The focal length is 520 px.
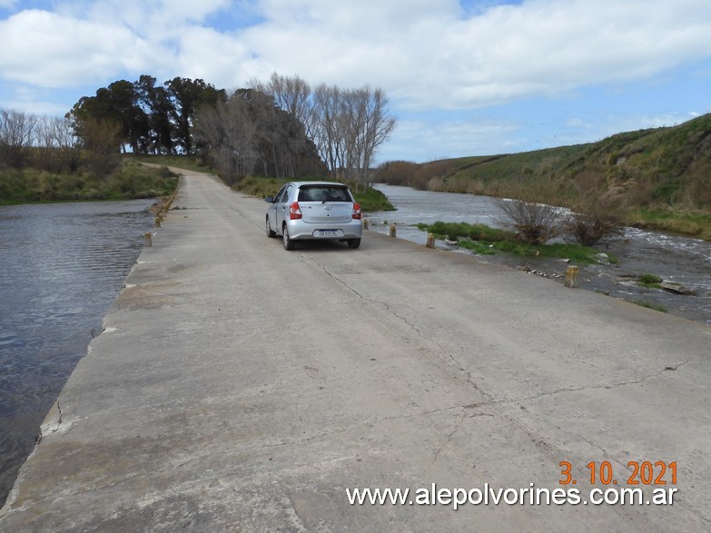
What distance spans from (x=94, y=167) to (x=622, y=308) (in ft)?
177

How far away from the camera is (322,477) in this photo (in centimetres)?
310

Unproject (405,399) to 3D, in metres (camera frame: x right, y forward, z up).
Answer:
(0.40, 4.14, -1.05)

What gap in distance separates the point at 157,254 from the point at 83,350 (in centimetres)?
600

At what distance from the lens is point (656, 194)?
3056 cm

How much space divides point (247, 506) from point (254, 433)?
2.63 feet

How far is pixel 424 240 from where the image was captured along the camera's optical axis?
19.0 m

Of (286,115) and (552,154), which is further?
(552,154)

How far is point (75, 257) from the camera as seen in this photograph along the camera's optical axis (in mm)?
14109

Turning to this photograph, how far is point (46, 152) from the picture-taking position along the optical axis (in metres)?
51.0

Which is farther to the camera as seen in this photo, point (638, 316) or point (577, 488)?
point (638, 316)

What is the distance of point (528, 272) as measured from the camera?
1015 cm

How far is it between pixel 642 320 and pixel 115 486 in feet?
19.8

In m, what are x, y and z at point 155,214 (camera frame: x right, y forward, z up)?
(-11.07, 28.91, 2.87)

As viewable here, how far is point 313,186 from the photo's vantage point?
40.9 ft

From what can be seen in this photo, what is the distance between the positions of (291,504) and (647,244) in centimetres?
1985

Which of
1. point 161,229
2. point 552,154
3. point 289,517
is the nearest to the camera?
point 289,517

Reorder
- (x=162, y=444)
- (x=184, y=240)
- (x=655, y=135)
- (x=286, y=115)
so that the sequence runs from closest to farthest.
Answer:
(x=162, y=444)
(x=184, y=240)
(x=655, y=135)
(x=286, y=115)

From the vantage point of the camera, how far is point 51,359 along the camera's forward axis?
19.6ft

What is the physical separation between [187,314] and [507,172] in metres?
74.9

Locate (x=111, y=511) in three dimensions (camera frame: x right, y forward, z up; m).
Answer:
(-1.32, 2.83, -1.33)

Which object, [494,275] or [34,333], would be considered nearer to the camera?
[34,333]

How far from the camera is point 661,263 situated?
15.1 meters
